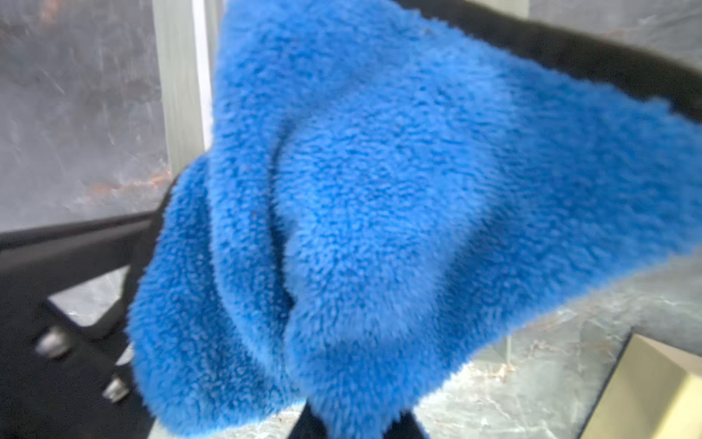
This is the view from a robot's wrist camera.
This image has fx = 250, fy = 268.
| pixel (452, 89) camera depth | 6 cm |
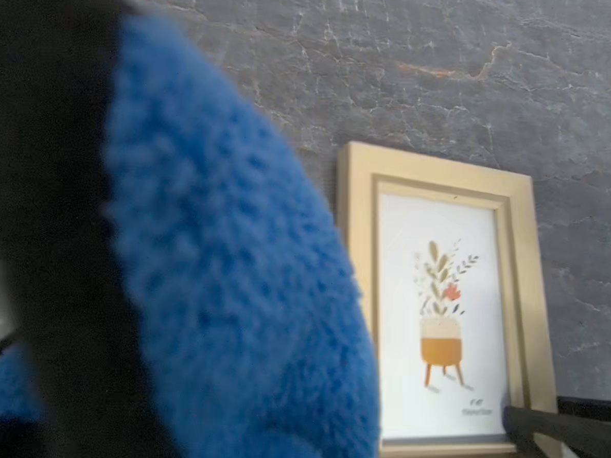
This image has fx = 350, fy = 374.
| pixel (477, 417) camera depth | 21 cm |
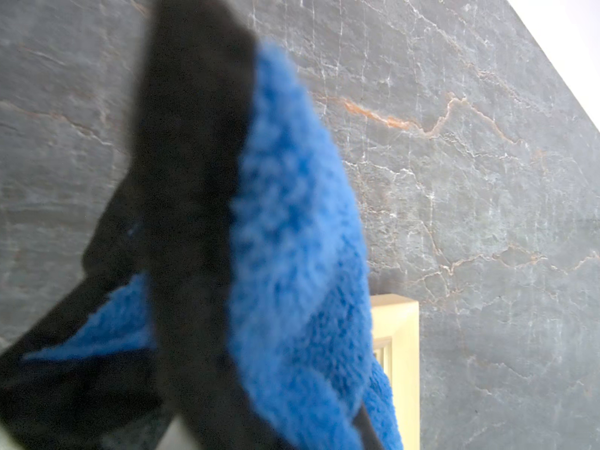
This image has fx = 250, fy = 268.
| pixel (453, 400) camera depth | 18 cm |
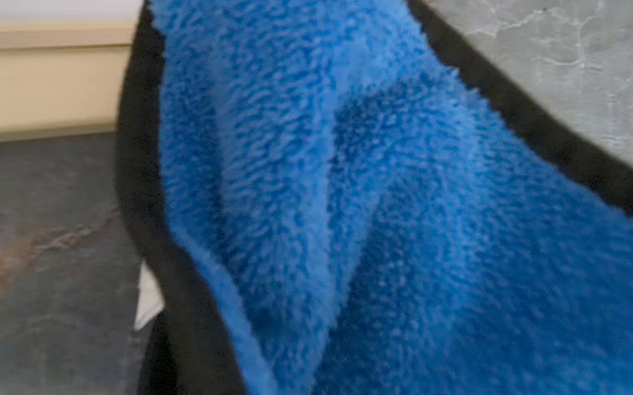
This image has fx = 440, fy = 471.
| pixel (49, 147) camera depth | 10 cm |
